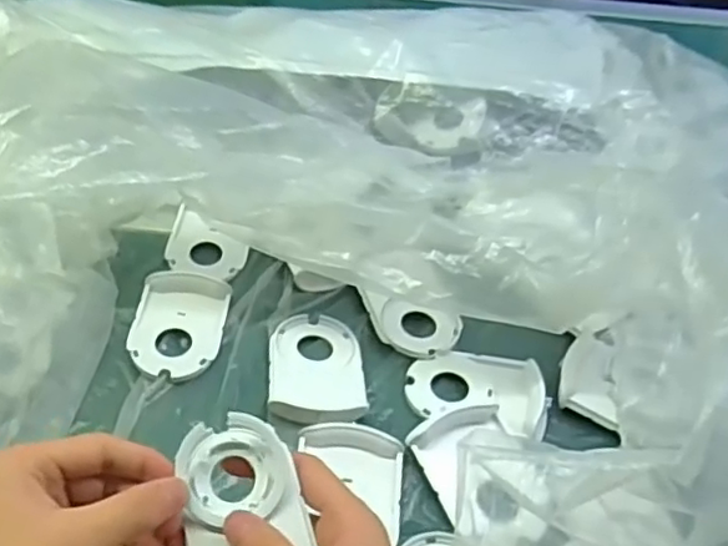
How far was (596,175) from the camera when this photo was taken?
442mm

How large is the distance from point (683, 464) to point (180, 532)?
0.216 m

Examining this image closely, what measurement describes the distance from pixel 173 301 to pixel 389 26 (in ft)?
0.956

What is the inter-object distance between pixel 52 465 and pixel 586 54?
52.7 centimetres

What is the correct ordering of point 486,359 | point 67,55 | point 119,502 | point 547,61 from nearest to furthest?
point 119,502 < point 67,55 < point 486,359 < point 547,61

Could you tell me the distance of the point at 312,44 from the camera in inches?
21.79

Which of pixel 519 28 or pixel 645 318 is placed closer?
pixel 645 318

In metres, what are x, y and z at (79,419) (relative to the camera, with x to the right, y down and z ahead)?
(-0.167, 0.086, 0.409)

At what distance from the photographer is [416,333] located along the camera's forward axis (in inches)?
19.05

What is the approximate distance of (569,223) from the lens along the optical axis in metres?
0.488

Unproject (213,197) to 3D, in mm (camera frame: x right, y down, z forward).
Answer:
(-91, -45, 430)

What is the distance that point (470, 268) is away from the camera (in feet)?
1.400

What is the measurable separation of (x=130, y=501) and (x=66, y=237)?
201 millimetres

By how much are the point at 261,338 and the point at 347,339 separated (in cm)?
5.6

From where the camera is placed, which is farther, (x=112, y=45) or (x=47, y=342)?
(x=112, y=45)

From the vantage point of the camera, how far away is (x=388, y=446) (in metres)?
0.414

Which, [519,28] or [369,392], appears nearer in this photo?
[369,392]

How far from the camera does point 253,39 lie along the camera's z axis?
1.817ft

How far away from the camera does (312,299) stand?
49.8 centimetres

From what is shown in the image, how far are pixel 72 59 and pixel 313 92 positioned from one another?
179mm

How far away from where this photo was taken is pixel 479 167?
549 mm

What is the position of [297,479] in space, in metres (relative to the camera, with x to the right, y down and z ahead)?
(-0.031, 0.095, 0.332)

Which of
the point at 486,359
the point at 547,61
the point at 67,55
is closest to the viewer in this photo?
the point at 67,55
